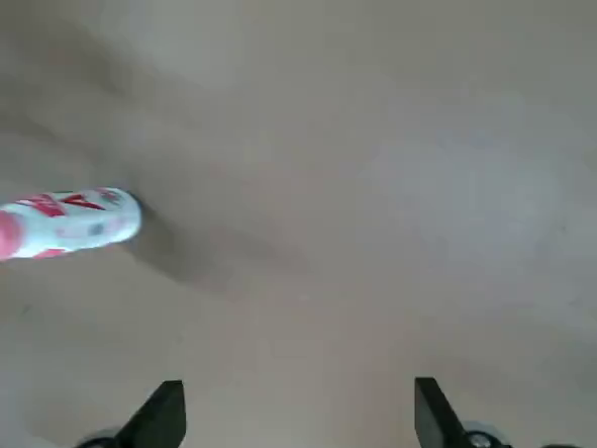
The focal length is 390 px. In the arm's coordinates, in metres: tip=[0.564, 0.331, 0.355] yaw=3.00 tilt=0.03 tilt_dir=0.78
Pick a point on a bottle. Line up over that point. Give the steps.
Bottle: pixel (47, 225)
Where the gripper would land: (324, 248)
Error right in the picture ≈ -0.235 m
Error up in the picture ≈ 0.047 m
Picture right, in the arm's axes = (cos(yaw), sin(yaw)) = (cos(3.00), sin(3.00)) = (-0.990, 0.141)
Picture up, in the arm's axes = (-sin(yaw), cos(yaw)) = (-0.141, -0.990)
Move = error right * picture right + error up * picture up = -0.235 * (-0.990, 0.141) + 0.047 * (-0.141, -0.990) = (0.226, -0.080) m
Target = tip + move = (0.564, 0.331) + (0.226, -0.080) = (0.790, 0.251) m
Distance to move = sqrt(0.226^2 + (-0.080)^2) = 0.240 m
Lined up already (within 0.02 m)? 0.240 >= 0.02, so no
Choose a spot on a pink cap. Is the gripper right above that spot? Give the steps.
Pink cap: pixel (10, 227)
Where the gripper would land: (324, 248)
Error right in the picture ≈ -0.240 m
Error up in the picture ≈ 0.049 m
Picture right, in the arm's axes = (cos(yaw), sin(yaw)) = (cos(3.00), sin(3.00)) = (-0.990, 0.141)
Picture up, in the arm's axes = (-sin(yaw), cos(yaw)) = (-0.141, -0.990)
Move = error right * picture right + error up * picture up = -0.240 * (-0.990, 0.141) + 0.049 * (-0.141, -0.990) = (0.231, -0.082) m
Target = tip + move = (0.564, 0.331) + (0.231, -0.082) = (0.795, 0.249) m
Distance to move = sqrt(0.231^2 + (-0.082)^2) = 0.245 m
Lined up (within 0.02 m)? 0.245 >= 0.02, so no
